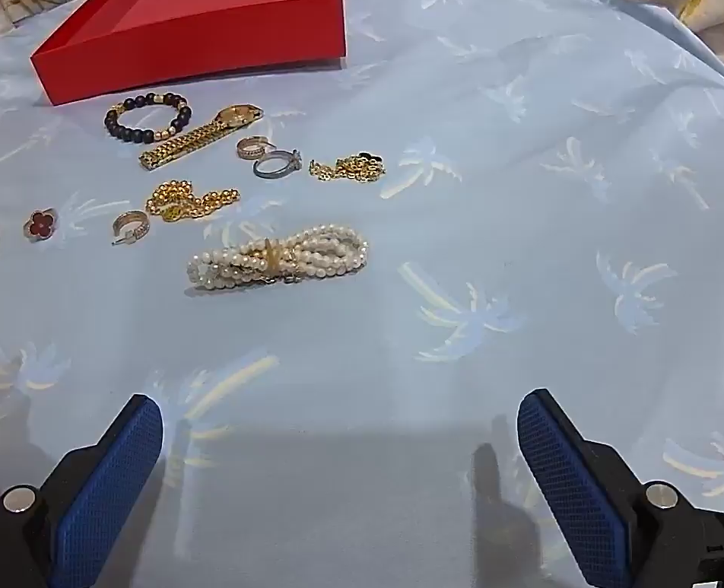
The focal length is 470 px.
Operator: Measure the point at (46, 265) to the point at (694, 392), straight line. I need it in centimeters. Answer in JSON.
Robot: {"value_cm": 28.1}
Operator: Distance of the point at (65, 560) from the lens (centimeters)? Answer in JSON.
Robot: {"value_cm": 5.8}
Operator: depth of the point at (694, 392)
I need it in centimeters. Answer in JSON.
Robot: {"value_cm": 14.6}
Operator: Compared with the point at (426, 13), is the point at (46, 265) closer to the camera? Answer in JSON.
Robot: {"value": true}
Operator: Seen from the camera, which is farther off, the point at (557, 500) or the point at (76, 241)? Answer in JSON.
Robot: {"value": "point at (76, 241)"}
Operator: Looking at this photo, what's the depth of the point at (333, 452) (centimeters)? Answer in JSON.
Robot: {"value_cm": 13.5}
